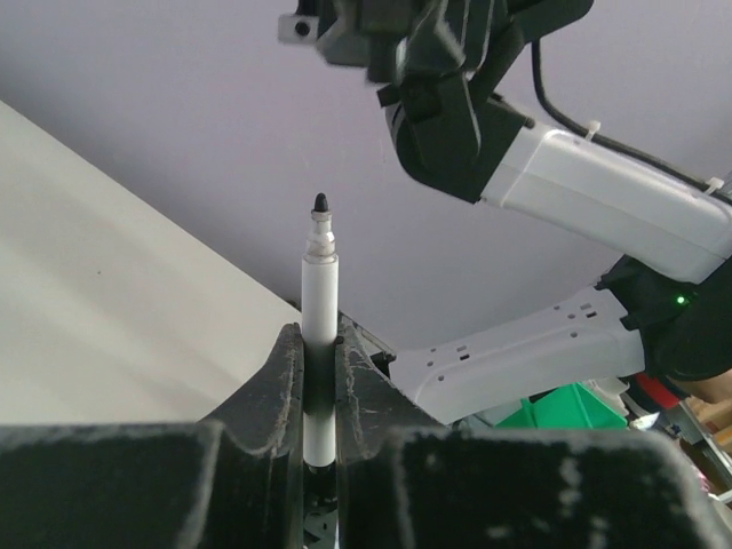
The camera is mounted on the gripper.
[request] depth of the point at [460, 317]
(Unit: cm) Use a full sentence.
[reply] The camera's distance to the point at [460, 317] comes out to 77.5cm.
[request] Okay, the point at [507, 478] versus the point at [94, 25]: which one's closer to the camera? Use a full sentence.
[reply] From the camera's viewpoint, the closer of the point at [507, 478] and the point at [94, 25] is the point at [507, 478].
[request] How far back from the lens is the point at [50, 39] in cm? Use a full sentence.
[reply] By my estimate, the point at [50, 39] is 59.2cm from the camera.
[request] Length of the straight line joining the point at [50, 39] and the point at [209, 184] in cm? Use a full sentence.
[reply] The point at [209, 184] lies at a distance from the point at [50, 39] of about 26.5cm.
[request] Give the 3D distance separating the point at [507, 478] and the point at [148, 324]. (Unit: cm) Use a full sentence.
[reply] Measured point to point, the point at [507, 478] and the point at [148, 324] are 52.1cm apart.
[request] Order the point at [209, 184] and the point at [601, 208] by distance to the camera: which is closest? Use a full sentence.
[reply] Out of the point at [209, 184] and the point at [601, 208], closest to the camera is the point at [601, 208].
[request] Give me the depth of the point at [148, 324]. (Unit: cm) Use a full sentence.
[reply] The depth of the point at [148, 324] is 49.5cm.
[request] How much distance lies between the point at [94, 25] and the point at [601, 208], point to point in cm? Use a full sentence.
[reply] Going straight from the point at [94, 25] to the point at [601, 208] covers 61.6cm.
